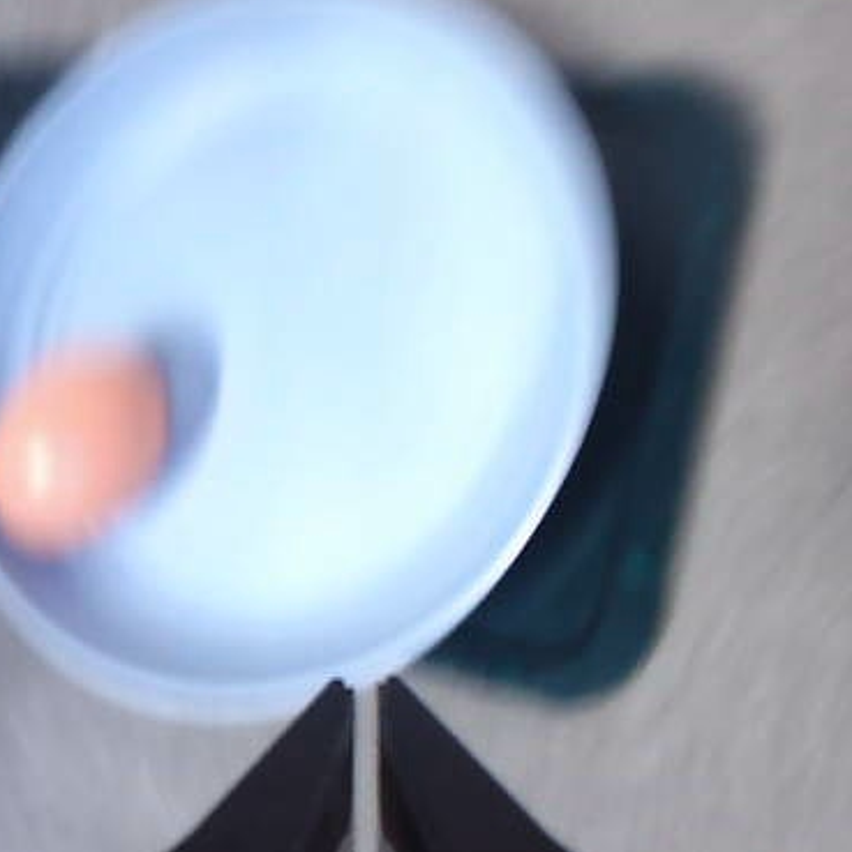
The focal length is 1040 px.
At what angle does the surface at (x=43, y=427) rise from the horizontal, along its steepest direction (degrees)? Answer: 26
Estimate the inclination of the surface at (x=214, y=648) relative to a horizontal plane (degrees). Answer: 54
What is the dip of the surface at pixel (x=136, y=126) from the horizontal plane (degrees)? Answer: 39
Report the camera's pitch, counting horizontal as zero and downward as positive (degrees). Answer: 68
